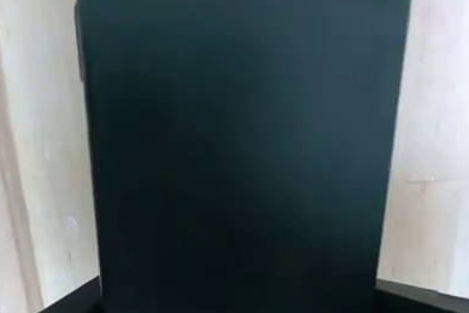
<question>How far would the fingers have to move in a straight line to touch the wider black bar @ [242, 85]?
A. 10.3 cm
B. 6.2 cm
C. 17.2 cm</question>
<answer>B</answer>
